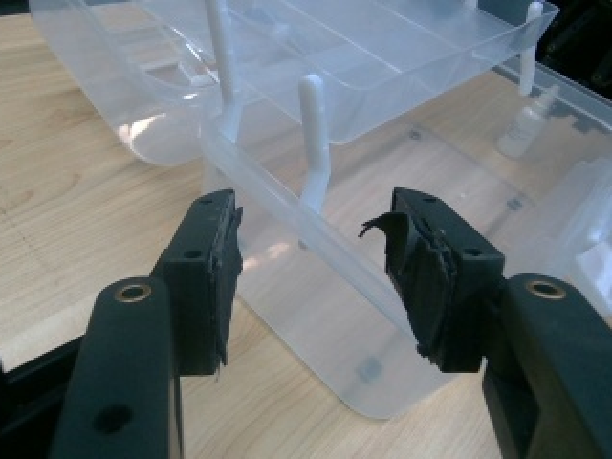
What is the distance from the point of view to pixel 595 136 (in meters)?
0.373

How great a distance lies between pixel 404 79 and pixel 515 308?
0.149m

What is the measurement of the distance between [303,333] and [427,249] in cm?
17.7

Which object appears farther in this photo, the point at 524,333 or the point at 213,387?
the point at 213,387

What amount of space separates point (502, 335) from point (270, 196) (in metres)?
0.126

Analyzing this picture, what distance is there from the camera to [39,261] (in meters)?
0.241

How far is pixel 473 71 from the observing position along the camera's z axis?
0.266 meters

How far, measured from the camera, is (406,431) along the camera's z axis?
23.4 centimetres

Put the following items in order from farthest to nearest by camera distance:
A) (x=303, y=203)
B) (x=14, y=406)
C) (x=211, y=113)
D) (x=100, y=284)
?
(x=100, y=284) → (x=211, y=113) → (x=303, y=203) → (x=14, y=406)

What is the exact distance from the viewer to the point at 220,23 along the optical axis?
0.186 m

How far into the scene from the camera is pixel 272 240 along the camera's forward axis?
0.981 ft

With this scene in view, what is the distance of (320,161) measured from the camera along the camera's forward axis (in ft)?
0.594

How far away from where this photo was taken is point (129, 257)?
10.22 inches

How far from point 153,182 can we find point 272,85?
149mm

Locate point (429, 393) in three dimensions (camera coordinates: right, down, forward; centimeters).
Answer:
(7.4, 9.8, 25.3)

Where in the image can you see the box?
[530,119]

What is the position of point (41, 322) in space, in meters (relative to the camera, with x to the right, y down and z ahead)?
(-0.145, 0.051, 0.218)

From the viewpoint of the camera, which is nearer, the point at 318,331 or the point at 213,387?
the point at 213,387
